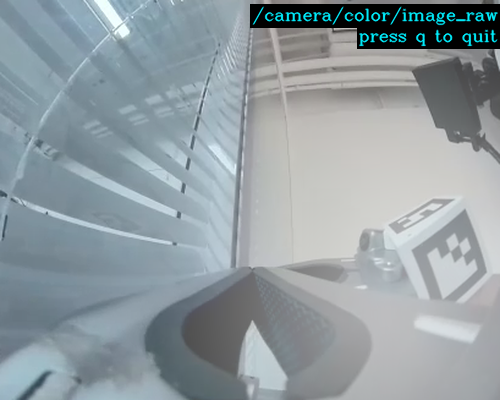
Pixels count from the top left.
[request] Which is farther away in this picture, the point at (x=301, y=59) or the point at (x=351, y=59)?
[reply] The point at (x=301, y=59) is more distant.
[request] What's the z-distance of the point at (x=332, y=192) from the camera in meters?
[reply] About 1.55 m from the camera.
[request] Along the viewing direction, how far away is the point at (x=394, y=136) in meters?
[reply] The depth is 1.54 m.
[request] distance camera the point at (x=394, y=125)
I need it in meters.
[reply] Somewhere near 1.57 m.
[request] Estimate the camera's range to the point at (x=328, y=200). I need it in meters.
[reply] Depth: 1.55 m.
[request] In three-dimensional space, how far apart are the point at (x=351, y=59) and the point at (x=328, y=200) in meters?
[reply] About 1.31 m, straight-line.
